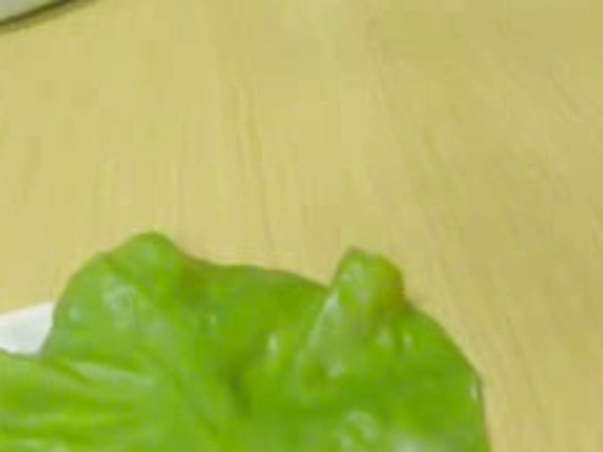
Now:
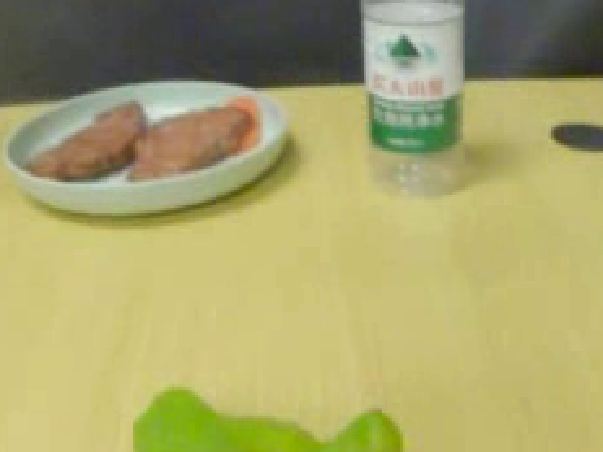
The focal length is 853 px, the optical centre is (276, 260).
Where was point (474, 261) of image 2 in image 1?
[372, 6]
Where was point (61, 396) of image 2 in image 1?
out of view
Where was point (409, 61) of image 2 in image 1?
out of view
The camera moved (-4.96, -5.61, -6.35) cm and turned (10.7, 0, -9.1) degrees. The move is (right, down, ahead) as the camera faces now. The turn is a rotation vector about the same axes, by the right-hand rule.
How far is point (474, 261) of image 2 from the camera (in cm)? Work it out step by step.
In image 1: (372, 6)
Lens distortion: too large to triangulate
Estimated depth ≈ 47.0 cm
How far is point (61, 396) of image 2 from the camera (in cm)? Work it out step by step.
In image 1: out of view, so can't triangulate
Estimated depth ≈ 38.5 cm
